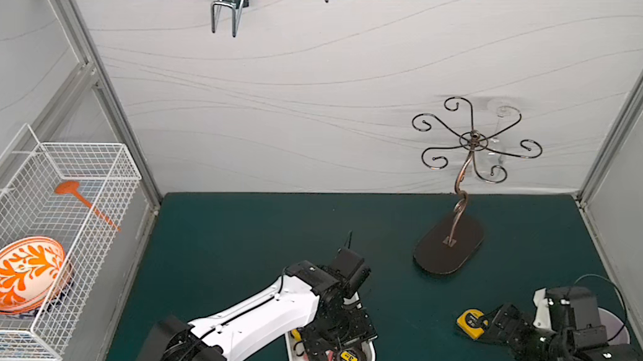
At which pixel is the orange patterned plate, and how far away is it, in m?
(23, 271), 0.651 m
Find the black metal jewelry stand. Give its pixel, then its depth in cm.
(449, 247), 111.0 cm
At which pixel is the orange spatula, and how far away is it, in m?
(65, 186), 0.796 m
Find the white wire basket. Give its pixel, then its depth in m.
(8, 276), 0.639 m
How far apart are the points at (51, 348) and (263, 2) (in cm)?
69.7
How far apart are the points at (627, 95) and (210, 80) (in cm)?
95.2
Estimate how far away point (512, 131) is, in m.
0.908
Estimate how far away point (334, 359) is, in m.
0.905
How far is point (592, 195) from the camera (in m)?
1.245
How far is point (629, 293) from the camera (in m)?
1.098
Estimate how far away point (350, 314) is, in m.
0.810
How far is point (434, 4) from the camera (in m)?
0.887
